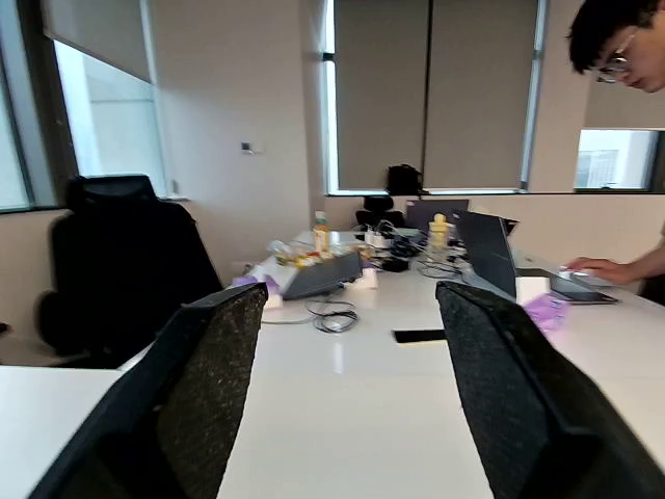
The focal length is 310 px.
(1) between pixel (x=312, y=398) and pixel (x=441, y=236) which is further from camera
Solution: pixel (x=441, y=236)
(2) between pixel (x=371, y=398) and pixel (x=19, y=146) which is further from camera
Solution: pixel (x=19, y=146)
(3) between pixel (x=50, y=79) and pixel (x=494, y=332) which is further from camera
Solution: pixel (x=50, y=79)
